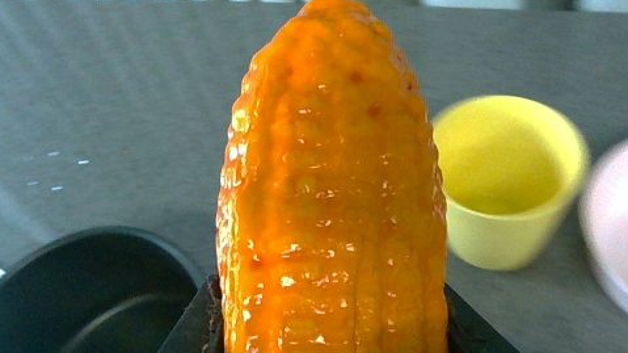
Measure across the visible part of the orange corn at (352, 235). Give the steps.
Physical span ≈ 3.6 cm
Edges: (216, 241), (445, 231)
Span in pixels = √((445 - 216)² + (241 - 231)²) = 229 px
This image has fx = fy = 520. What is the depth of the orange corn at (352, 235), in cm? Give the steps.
Distance = focal length × physical span / span in pixels = 520 × 3.6 / 229 = 8.2 cm
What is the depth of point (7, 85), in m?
0.585
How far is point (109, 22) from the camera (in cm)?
58.9
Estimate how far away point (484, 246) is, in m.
0.274
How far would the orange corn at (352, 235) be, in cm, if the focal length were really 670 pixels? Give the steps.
Distance = focal length × physical span / span in pixels = 670 × 3.6 / 229 = 10.5 cm
